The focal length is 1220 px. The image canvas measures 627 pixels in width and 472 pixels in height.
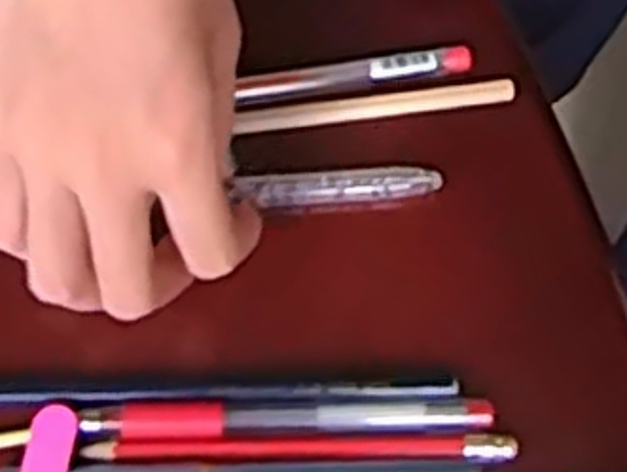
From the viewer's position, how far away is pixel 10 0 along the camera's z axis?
0.31 metres

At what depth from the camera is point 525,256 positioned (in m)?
0.40

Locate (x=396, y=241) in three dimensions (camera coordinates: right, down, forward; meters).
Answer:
(0.027, 0.002, 0.398)

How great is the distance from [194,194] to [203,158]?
1.1 cm

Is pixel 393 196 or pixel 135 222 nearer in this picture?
pixel 135 222

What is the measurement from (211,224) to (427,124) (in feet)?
0.35

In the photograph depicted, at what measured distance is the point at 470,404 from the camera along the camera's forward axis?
1.232ft

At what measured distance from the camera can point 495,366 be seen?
385 mm

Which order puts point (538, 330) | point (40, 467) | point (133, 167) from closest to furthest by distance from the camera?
point (133, 167), point (40, 467), point (538, 330)

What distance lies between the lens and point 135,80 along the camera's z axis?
308 millimetres

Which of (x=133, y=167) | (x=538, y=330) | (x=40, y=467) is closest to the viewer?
(x=133, y=167)

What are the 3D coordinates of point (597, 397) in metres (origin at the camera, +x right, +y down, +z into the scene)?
(0.088, 0.050, 0.383)

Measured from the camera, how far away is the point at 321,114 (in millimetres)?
405

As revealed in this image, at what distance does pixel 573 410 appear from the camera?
1.250 ft

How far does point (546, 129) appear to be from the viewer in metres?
0.41

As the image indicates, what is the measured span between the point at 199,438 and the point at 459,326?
8.9 cm

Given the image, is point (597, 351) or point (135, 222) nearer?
point (135, 222)

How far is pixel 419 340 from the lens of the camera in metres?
0.39

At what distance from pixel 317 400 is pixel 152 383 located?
0.05m

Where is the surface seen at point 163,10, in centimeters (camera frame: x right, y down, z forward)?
(-3.8, -5.8, 30.8)

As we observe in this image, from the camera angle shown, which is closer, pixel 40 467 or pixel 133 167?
pixel 133 167

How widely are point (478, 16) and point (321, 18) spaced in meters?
0.05

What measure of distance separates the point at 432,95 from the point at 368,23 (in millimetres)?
36
